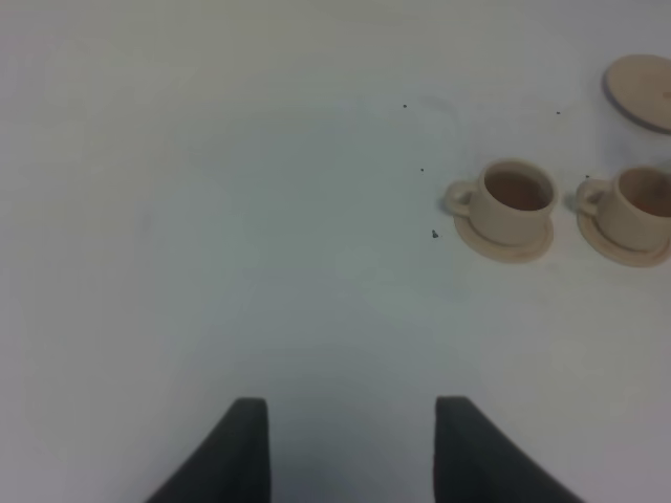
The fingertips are 23.5 cm off the tabletop.
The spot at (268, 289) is 0.0 cm above the tabletop.
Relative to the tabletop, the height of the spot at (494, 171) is 3.8 cm.
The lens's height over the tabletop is 34.9 cm.
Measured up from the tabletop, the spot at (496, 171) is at 3.8 cm.
